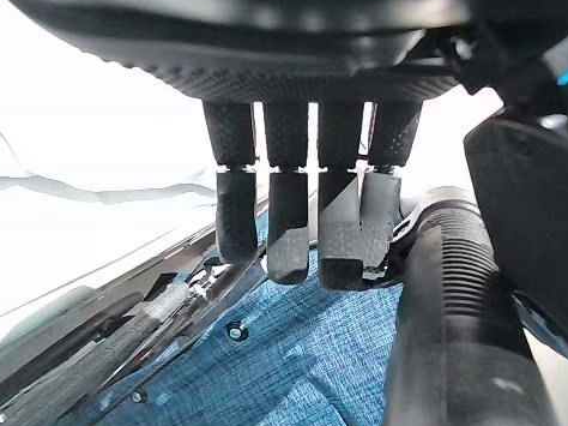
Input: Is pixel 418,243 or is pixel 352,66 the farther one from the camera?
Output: Pixel 418,243
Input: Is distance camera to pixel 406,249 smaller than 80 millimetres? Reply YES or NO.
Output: NO
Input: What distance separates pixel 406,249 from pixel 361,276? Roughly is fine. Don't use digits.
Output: Seventeen millimetres
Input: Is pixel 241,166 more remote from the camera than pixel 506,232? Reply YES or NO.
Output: YES
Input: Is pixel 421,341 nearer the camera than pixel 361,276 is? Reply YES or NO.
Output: YES
